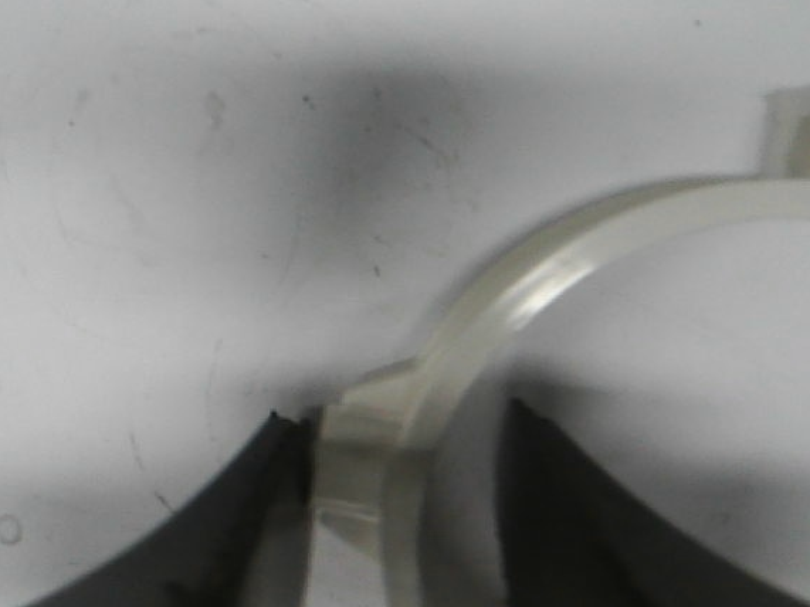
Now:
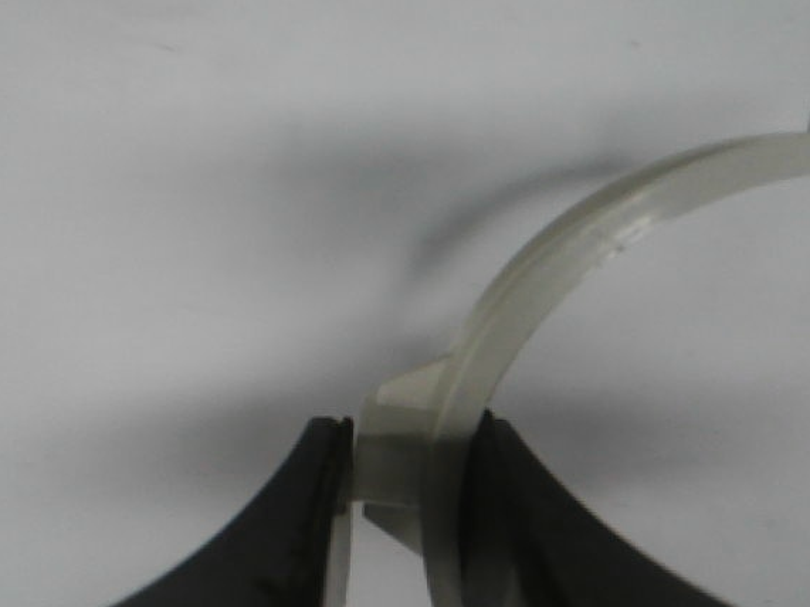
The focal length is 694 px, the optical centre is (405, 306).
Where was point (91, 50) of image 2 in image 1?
out of view
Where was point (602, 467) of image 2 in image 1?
out of view
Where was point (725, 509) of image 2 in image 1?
out of view
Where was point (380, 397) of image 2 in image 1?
moved
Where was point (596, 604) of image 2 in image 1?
on the gripper
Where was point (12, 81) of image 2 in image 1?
out of view
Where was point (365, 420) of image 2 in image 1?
moved
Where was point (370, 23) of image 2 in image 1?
out of view
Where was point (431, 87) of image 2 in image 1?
out of view
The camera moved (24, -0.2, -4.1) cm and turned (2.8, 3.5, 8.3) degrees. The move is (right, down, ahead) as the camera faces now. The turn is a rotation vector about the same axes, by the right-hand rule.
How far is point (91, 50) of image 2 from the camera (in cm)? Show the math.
Match in image 1: out of view, so can't triangulate
Depth ≈ 17.7 cm
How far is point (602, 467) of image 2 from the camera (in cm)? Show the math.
Match in image 1: out of view, so can't triangulate
Depth ≈ 19.8 cm
